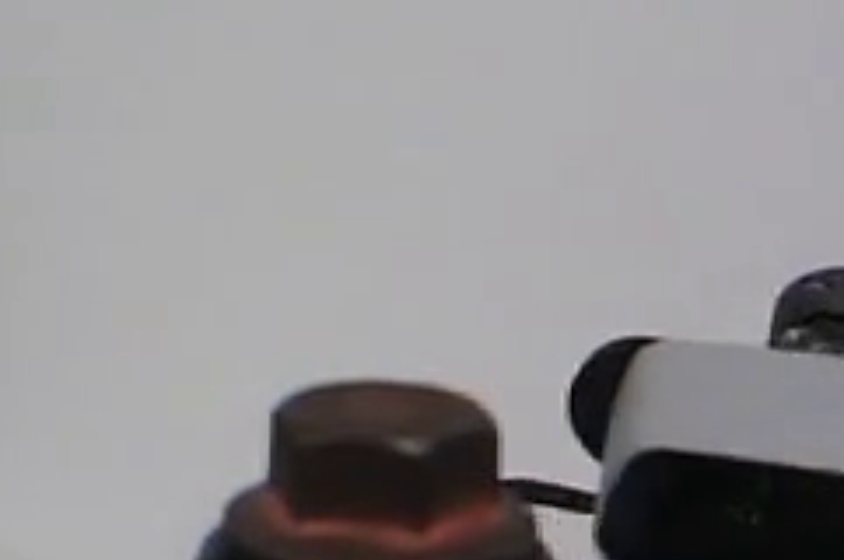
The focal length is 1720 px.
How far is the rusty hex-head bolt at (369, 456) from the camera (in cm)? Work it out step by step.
True span ≈ 1.4 cm
Edges: (271, 456), (499, 456)
Span in the image = 499 - 271 = 228 px
Distance = focal length × true span / span in the image = 1720 × 1.4 / 228 = 10.6 cm
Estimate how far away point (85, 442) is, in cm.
83.1
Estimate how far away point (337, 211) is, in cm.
74.0
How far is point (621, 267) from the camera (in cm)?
69.6
